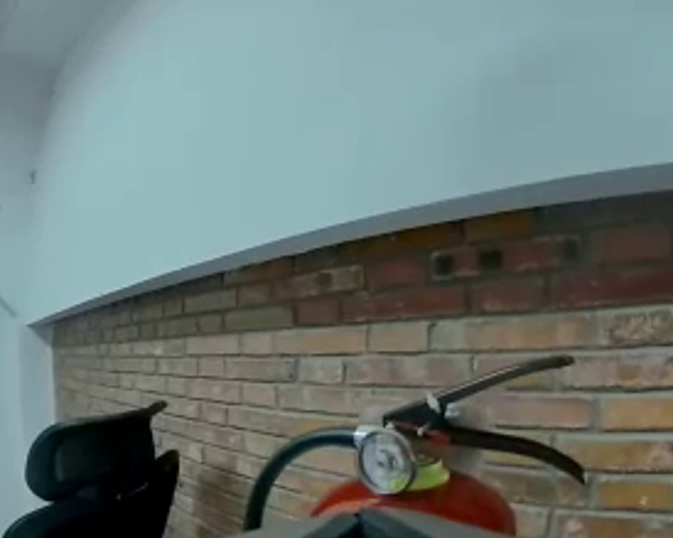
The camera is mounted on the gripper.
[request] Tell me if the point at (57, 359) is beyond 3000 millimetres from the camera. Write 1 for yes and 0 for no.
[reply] 0
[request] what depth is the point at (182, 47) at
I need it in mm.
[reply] The estimated depth of the point at (182, 47) from the camera is 986 millimetres.
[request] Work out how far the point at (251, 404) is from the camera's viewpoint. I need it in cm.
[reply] The point at (251, 404) is at a depth of 81 centimetres.
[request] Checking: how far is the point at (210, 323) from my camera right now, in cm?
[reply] The range from the camera to the point at (210, 323) is 95 centimetres.
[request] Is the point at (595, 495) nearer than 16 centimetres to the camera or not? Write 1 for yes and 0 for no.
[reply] 0
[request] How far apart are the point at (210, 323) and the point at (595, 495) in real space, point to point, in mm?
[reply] A string stretched from the point at (210, 323) to the point at (595, 495) would measure 910 millimetres.
